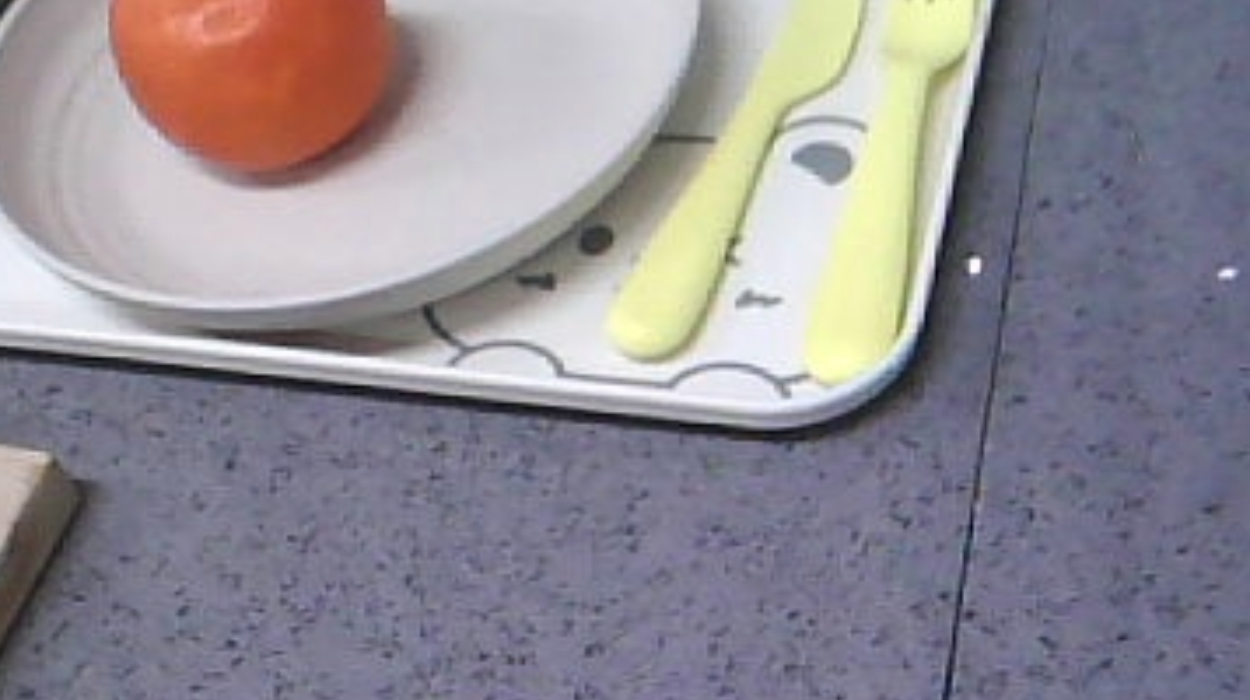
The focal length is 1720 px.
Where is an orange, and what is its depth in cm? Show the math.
Position in the image: (250, 33)
Edge pixels: (110, 35), (390, 35)
Apparent size = 390 - 110 = 280 px
Real size ≈ 7.1 cm
Distance from the camera = focal length × real size / apparent size = 1720 × 7.1 / 280 = 43.6 cm
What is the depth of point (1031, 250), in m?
0.426
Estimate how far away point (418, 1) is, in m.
0.514
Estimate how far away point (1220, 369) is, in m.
0.396
